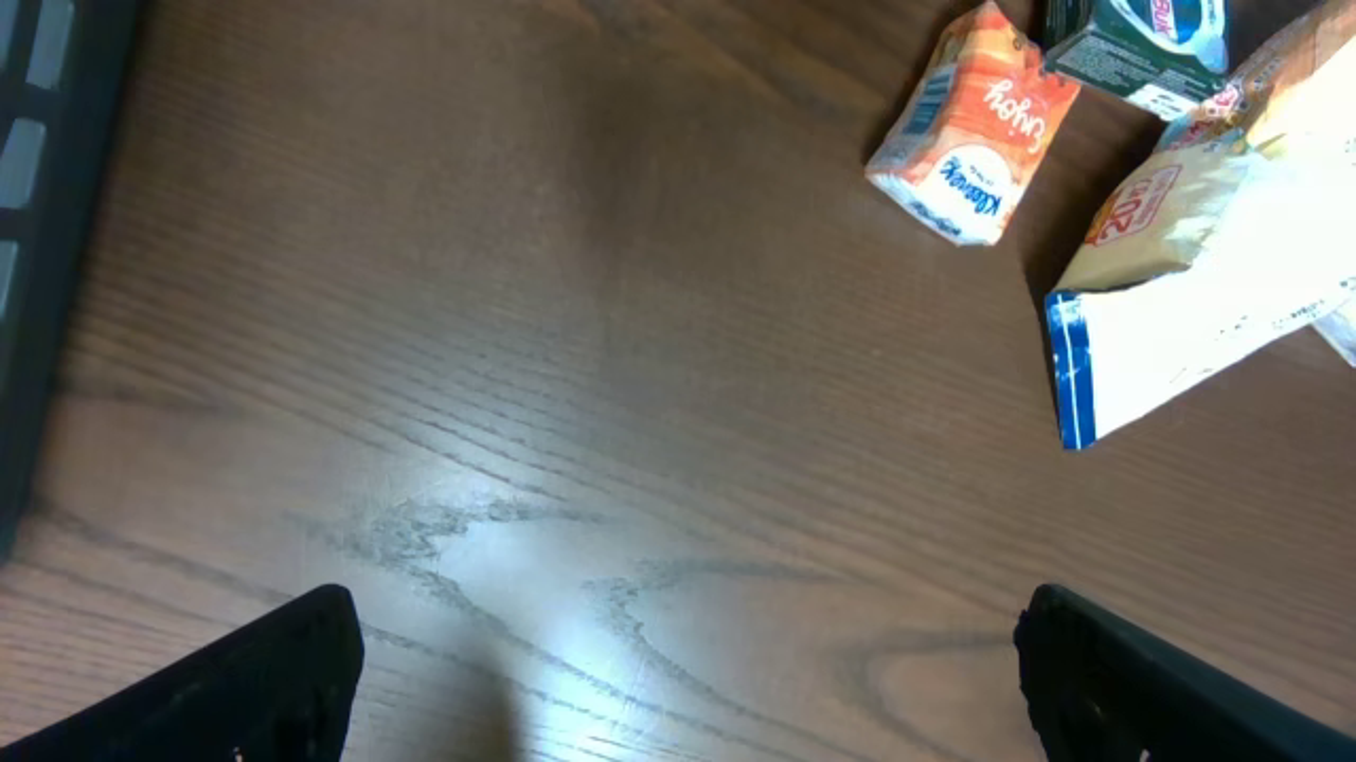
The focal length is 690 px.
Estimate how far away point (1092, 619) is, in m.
0.080
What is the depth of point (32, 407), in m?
0.238
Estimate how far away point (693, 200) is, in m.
0.269
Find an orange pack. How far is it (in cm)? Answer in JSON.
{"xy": [954, 166], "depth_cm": 24.7}
